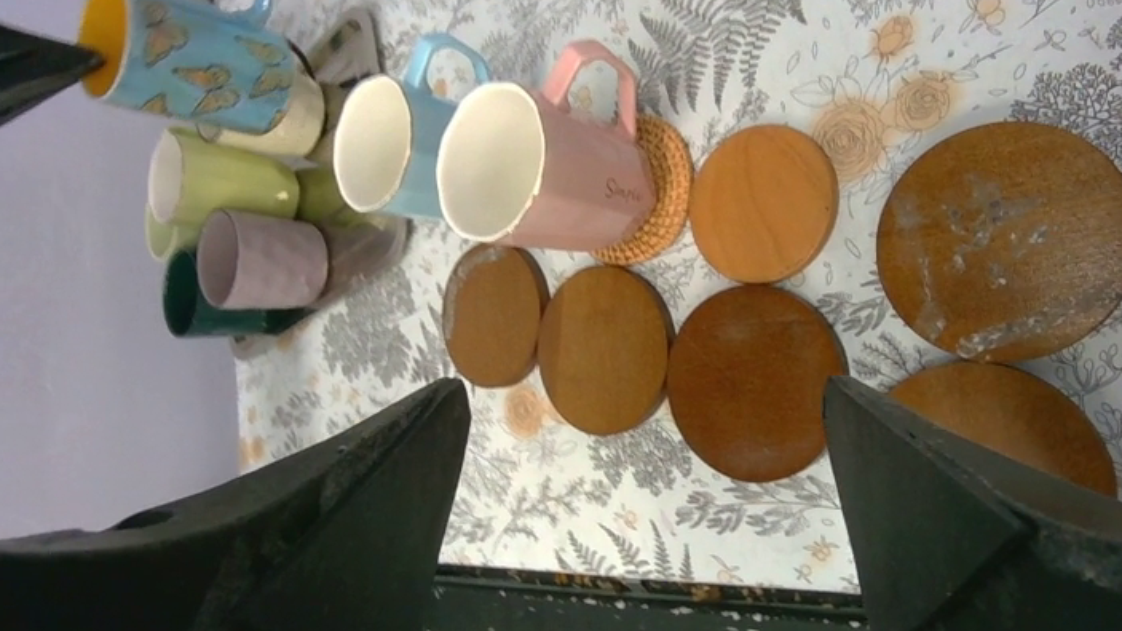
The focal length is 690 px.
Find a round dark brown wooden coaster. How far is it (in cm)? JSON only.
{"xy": [757, 355], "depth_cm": 38.1}
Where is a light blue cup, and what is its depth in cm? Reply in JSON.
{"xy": [395, 114], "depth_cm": 42.4}
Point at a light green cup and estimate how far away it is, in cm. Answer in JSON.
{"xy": [206, 178], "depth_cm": 61.9}
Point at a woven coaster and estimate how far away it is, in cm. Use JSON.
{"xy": [663, 142], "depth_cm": 43.0}
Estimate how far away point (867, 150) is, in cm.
35.9
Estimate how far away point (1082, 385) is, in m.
0.30
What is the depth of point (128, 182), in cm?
80.5
